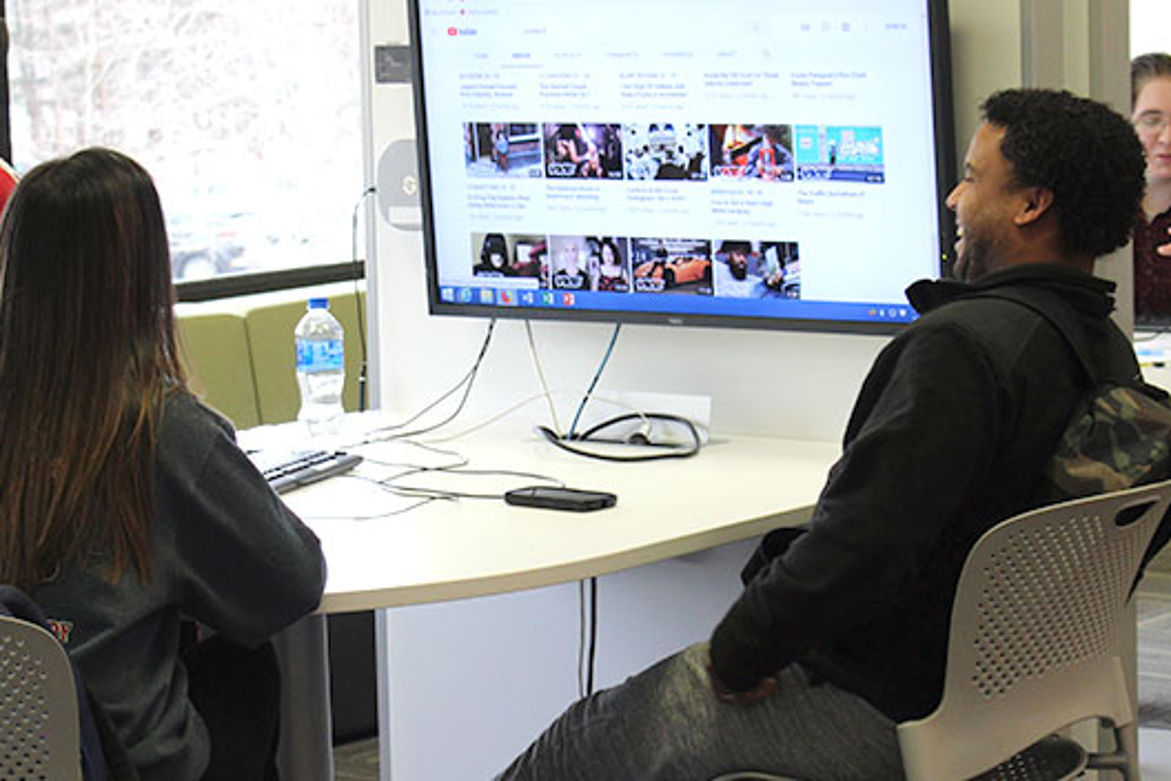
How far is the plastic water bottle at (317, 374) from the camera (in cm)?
333.8
